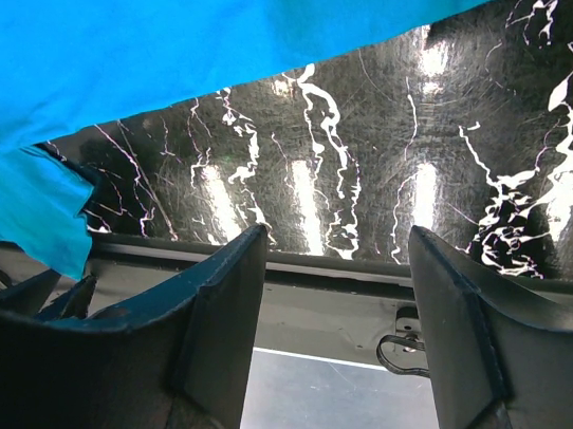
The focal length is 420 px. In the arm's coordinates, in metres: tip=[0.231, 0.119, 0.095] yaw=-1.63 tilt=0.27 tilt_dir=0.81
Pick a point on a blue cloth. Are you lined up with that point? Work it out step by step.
Blue cloth: pixel (127, 21)
Spot straight below the gripper: (372, 110)
Error right in the image: about -0.123 m
Error up in the image: about 0.042 m
Image right, in the arm's axes = (cos(yaw), sin(yaw)) = (cos(-1.63), sin(-1.63)) = (-0.059, -0.998)
Image up, in the arm's axes = (-sin(yaw), cos(yaw)) = (0.998, -0.059)
Move = error right * image right + error up * image up = -0.123 * (-0.059, -0.998) + 0.042 * (0.998, -0.059) = (0.049, 0.120) m
Goal = tip + move = (0.231, 0.119) + (0.049, 0.120) = (0.280, 0.239) m
Distance to move = sqrt(0.049^2 + 0.120^2) = 0.130 m
Lined up (within 0.02 m)? 0.130 >= 0.02, so no
